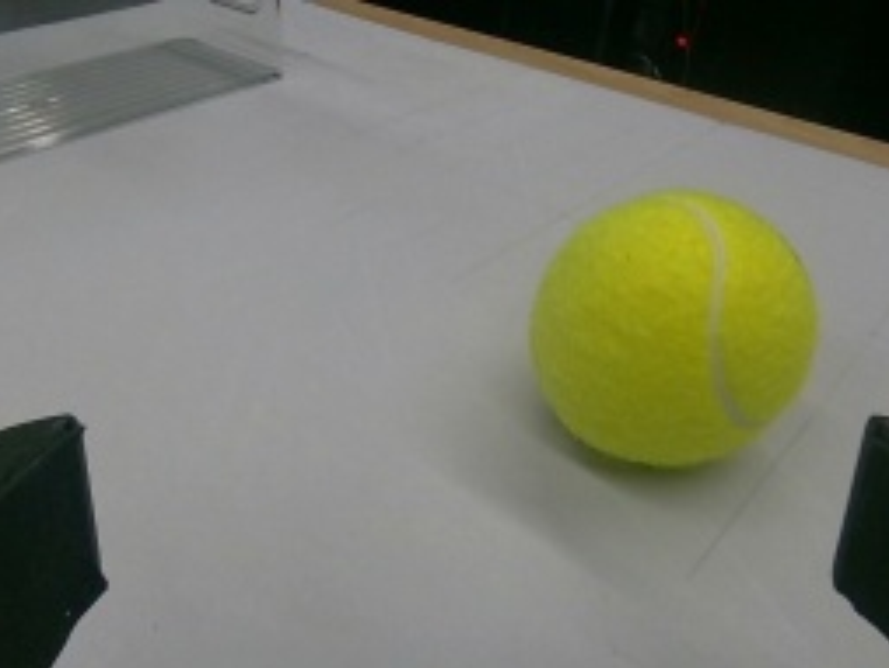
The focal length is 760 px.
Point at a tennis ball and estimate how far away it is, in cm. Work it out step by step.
Location: (673, 313)
Opposite edges: (570, 430), (773, 227)
Apparent size = √((773 − 570)² + (430 − 227)²) = 287 px
Real size ≈ 6.3 cm
Depth = focal length × real size ÷ apparent size = 760 × 6.3 ÷ 287 = 16.7 cm
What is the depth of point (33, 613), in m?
0.075
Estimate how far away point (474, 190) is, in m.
0.320
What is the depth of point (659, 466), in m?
0.198
